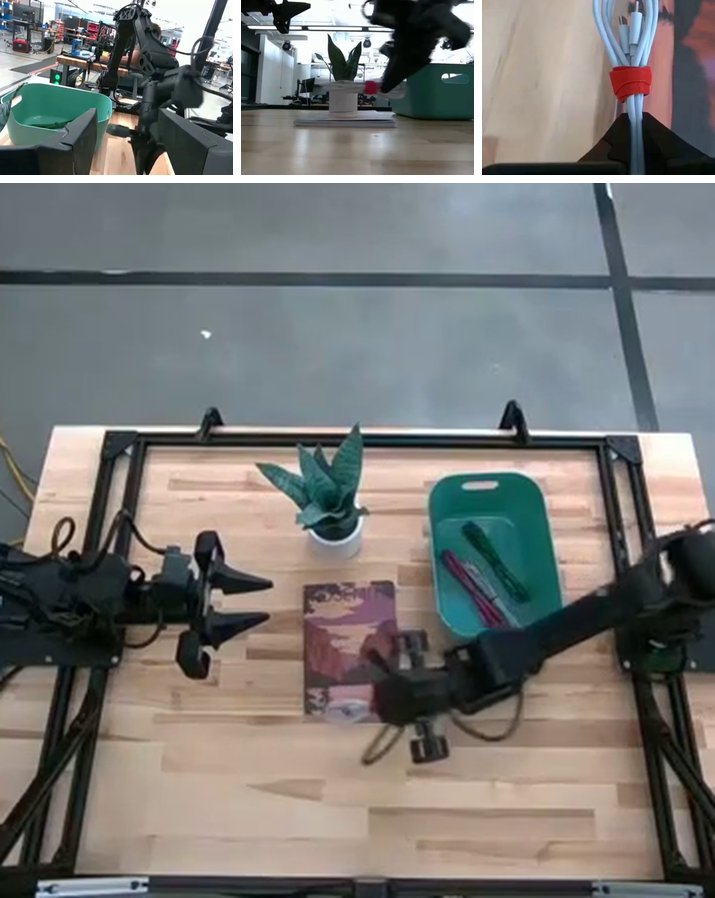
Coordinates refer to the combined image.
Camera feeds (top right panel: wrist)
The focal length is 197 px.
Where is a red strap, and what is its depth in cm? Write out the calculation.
Position in the image: (631, 82)
Opposite edges: (612, 86), (651, 77)
Span in the image = √((651 − 612)² + (86 − 77)²) = 40 px
Actual span ≈ 2.1 cm
Depth = focal length × actual span ÷ span in the image = 197 × 2.1 ÷ 40 = 10.3 cm
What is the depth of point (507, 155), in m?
0.139
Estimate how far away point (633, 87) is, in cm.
9.6
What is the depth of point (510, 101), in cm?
14.9
